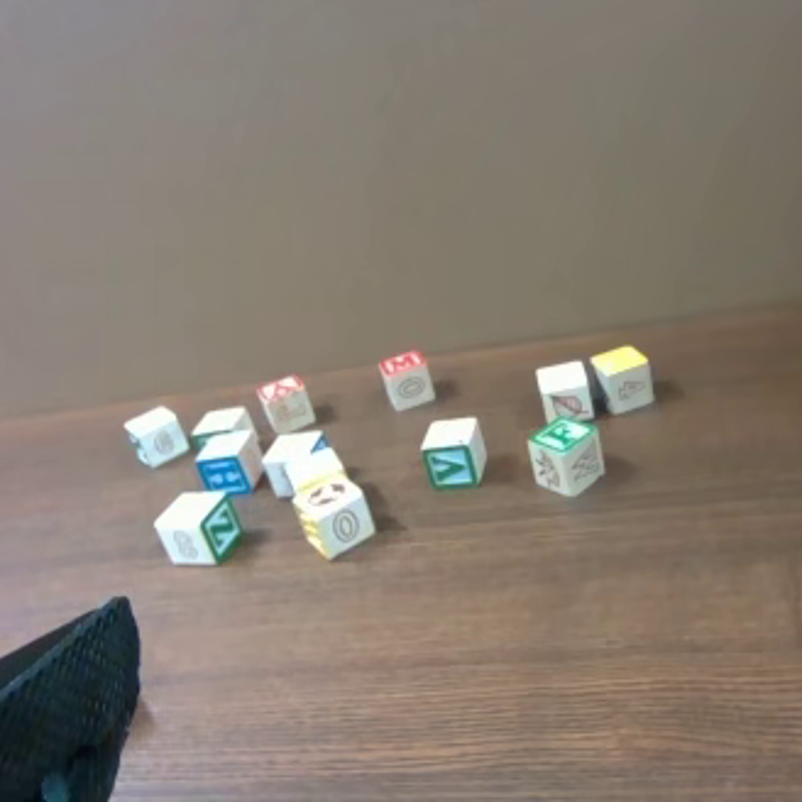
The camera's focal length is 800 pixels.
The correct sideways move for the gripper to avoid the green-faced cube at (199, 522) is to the right.
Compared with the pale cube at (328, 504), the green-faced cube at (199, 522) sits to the left in the photo.
